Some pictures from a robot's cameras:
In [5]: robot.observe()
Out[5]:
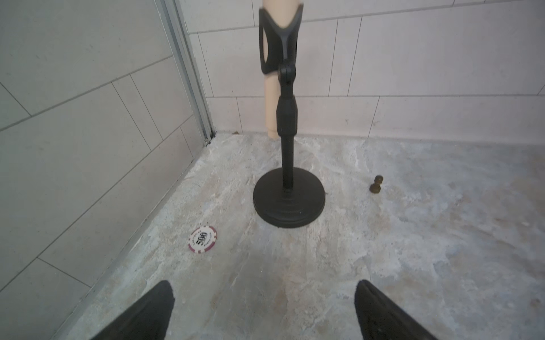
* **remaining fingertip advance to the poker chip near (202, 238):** 140 mm
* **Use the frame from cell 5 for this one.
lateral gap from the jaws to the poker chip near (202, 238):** left 87 mm
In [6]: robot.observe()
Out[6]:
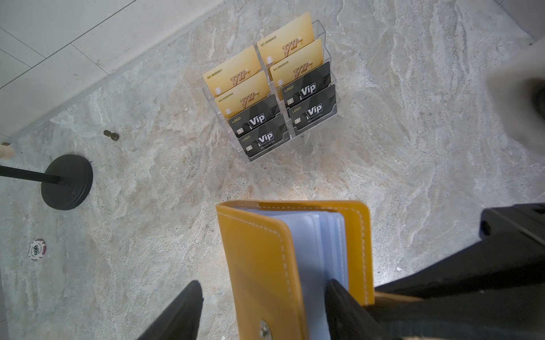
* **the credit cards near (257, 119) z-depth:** 316 mm
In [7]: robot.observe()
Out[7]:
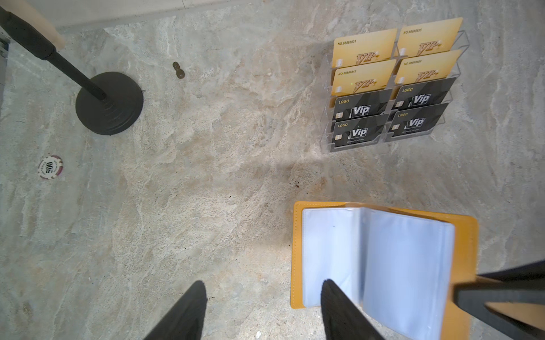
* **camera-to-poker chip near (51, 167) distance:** 322 mm
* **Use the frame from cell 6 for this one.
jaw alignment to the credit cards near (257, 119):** left 13 mm, up 27 mm
